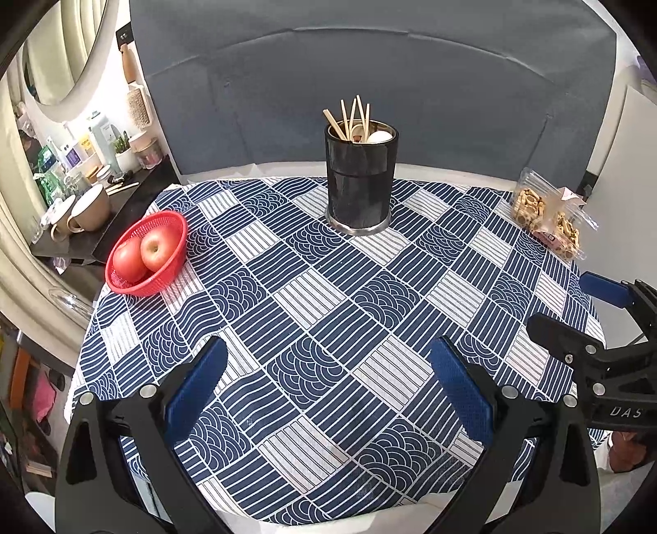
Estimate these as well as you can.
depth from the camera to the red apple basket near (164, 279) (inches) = 13.0
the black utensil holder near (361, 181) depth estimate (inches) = 13.1
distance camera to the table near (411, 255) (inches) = 15.0
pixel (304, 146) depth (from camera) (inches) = 20.5
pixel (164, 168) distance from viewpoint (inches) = 21.0
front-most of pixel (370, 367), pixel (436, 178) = pixel (370, 367)
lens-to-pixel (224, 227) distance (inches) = 17.2
